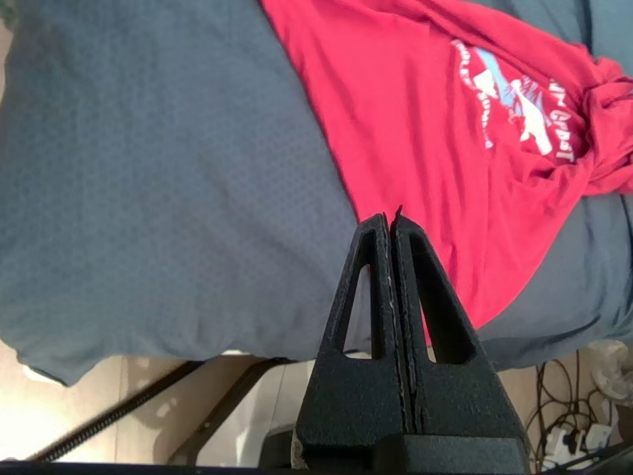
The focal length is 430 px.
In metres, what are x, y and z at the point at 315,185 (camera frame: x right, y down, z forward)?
(0.000, -0.041, 0.346)

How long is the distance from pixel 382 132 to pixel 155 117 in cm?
18.2

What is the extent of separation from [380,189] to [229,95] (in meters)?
0.143

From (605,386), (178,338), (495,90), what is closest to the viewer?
(178,338)

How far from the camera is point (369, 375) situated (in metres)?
0.078

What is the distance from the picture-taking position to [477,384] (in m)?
0.075

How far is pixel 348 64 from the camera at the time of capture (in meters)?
0.366

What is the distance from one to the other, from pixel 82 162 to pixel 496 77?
407 mm

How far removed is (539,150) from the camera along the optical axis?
0.485m

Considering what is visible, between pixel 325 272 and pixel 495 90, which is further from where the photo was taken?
pixel 495 90

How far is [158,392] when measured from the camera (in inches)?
32.14

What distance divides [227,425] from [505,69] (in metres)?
0.588

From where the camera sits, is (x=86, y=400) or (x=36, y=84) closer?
(x=36, y=84)

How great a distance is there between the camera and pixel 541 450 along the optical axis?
1230 mm

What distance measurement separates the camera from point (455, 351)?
0.087 metres

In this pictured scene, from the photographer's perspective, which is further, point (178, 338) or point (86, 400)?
point (86, 400)

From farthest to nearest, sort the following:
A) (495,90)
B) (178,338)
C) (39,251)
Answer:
(495,90)
(178,338)
(39,251)

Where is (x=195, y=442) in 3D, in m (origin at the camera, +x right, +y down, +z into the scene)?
(-0.175, 0.299, 0.635)

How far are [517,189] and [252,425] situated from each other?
485 millimetres

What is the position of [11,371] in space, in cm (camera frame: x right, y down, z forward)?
(-49.2, 21.7, 73.0)

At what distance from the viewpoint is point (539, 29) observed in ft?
1.759

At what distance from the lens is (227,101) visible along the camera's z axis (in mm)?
318

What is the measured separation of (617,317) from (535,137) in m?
0.302
